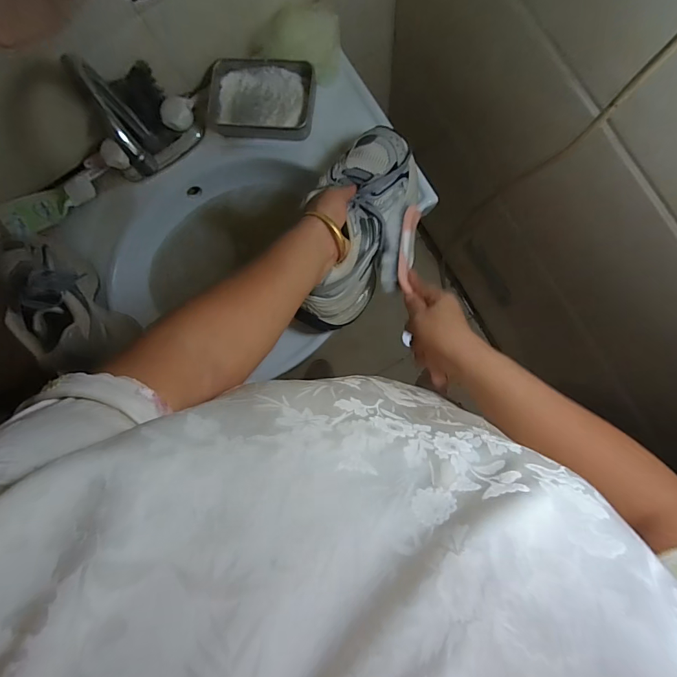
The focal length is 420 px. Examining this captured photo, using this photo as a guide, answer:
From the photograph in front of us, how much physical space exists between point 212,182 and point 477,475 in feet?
1.91

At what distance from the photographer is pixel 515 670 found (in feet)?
0.45

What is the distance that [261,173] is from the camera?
2.056 feet

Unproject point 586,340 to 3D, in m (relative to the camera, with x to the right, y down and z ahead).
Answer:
(0.467, 0.003, 0.778)

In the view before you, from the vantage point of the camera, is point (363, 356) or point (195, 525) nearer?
point (195, 525)

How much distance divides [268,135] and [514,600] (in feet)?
2.02

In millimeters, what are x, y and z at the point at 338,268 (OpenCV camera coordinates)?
(0, -78, 462)

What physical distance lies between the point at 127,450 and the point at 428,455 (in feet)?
0.47

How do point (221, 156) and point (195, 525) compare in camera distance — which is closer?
point (195, 525)

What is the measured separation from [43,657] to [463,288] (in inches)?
47.92

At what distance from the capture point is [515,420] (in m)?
0.35

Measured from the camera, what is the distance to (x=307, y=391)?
0.25 metres

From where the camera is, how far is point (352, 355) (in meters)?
1.30

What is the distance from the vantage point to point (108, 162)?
57.4 cm

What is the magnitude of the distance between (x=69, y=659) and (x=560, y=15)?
58.1 centimetres

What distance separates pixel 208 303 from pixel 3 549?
8.55 inches

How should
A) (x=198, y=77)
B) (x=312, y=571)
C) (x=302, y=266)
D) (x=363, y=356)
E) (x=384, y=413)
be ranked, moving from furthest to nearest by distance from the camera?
(x=363, y=356) → (x=198, y=77) → (x=302, y=266) → (x=384, y=413) → (x=312, y=571)

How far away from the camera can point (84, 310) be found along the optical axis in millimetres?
507

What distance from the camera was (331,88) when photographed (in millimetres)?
573

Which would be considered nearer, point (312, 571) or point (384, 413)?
point (312, 571)

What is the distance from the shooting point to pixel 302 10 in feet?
1.80

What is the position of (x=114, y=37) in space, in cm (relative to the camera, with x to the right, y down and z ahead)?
(-26.1, -35.1, 48.3)

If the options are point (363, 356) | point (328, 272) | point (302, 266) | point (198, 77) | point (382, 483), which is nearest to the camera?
point (382, 483)
